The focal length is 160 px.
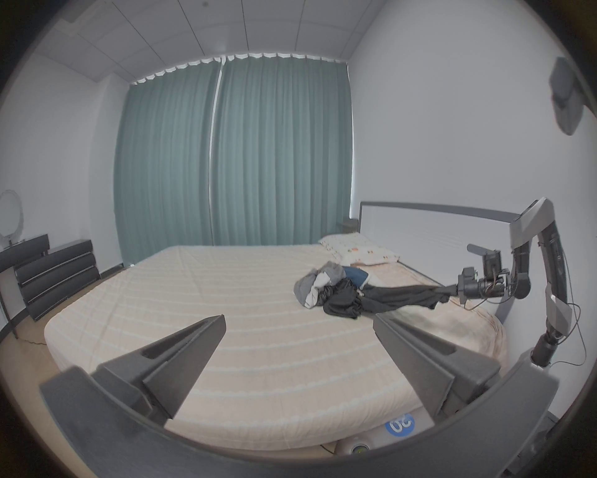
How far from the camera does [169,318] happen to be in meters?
0.489

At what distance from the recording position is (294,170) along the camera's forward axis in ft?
5.872

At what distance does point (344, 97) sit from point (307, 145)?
882mm

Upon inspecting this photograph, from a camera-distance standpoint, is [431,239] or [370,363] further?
[431,239]

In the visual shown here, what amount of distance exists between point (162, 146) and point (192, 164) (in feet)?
1.831

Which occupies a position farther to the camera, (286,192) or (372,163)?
(286,192)

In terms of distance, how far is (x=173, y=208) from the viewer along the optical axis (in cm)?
168.4

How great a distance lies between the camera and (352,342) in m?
0.447

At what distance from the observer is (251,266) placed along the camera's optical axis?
3.469ft

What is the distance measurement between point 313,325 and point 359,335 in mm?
164

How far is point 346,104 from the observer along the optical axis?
1652 mm

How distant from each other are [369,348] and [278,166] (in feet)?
6.011

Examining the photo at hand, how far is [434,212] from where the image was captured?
2.452 feet

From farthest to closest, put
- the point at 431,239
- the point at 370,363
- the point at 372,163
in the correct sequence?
1. the point at 372,163
2. the point at 431,239
3. the point at 370,363

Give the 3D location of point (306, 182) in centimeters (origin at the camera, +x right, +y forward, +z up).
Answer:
(10.0, 183.8, 65.9)

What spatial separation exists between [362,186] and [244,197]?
52.41 inches

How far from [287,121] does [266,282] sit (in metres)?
1.800

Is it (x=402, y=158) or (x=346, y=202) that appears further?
(x=346, y=202)

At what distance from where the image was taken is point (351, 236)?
159.6cm

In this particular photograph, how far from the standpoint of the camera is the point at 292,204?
6.141ft

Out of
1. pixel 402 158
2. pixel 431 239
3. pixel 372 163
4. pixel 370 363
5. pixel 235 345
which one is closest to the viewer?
pixel 370 363

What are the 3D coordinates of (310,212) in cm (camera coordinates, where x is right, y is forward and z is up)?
(15.6, 194.2, 32.2)
